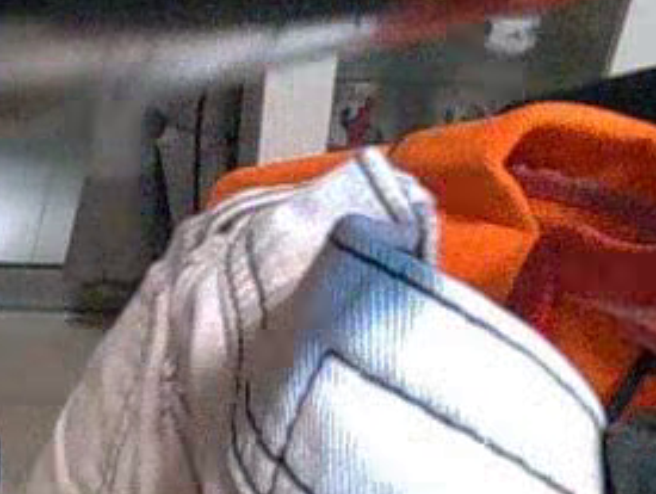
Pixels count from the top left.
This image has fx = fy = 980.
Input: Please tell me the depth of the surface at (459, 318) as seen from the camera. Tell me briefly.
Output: The z-distance from the camera to the surface at (459, 318) is 10.6cm.
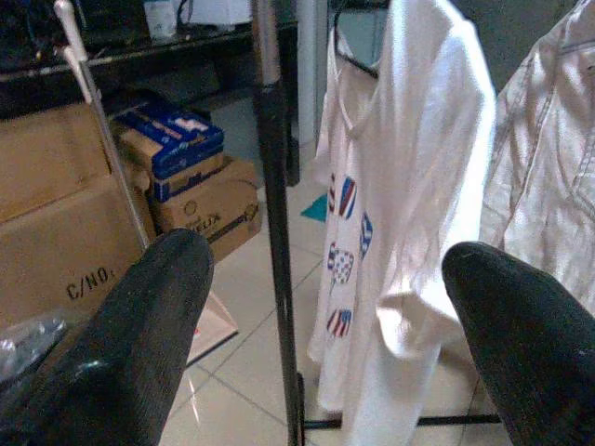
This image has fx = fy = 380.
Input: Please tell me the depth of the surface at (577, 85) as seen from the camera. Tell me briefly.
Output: The z-distance from the camera to the surface at (577, 85) is 40.7cm.
